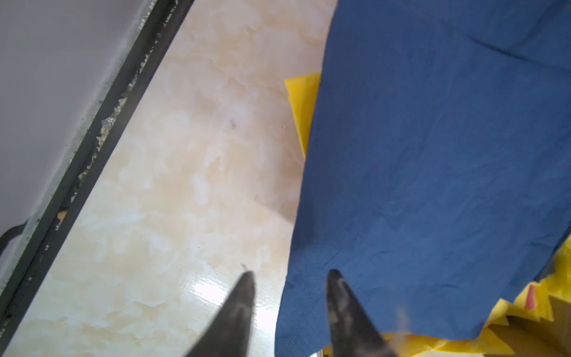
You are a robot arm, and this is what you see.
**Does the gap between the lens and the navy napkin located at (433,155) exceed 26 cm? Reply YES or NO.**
NO

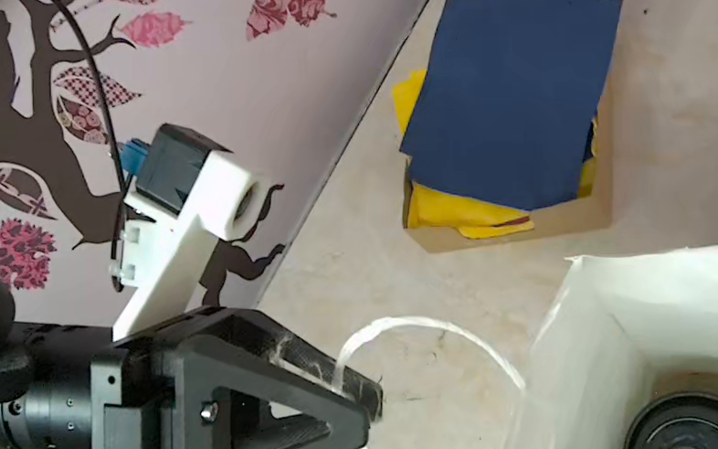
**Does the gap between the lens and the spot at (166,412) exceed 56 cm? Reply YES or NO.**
NO

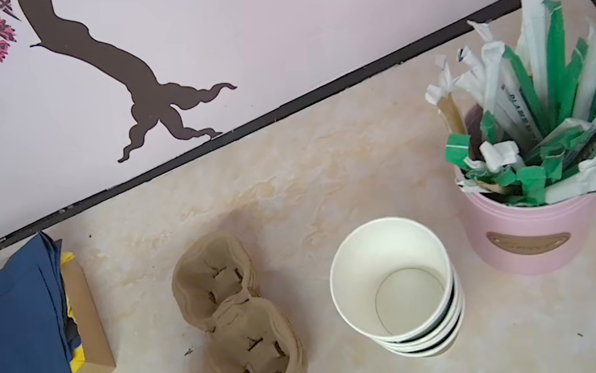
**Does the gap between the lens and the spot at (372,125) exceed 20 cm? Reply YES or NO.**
YES

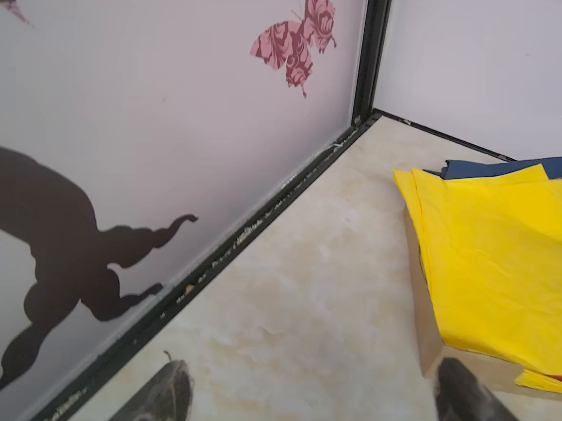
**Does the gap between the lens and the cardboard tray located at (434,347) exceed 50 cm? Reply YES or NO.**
NO

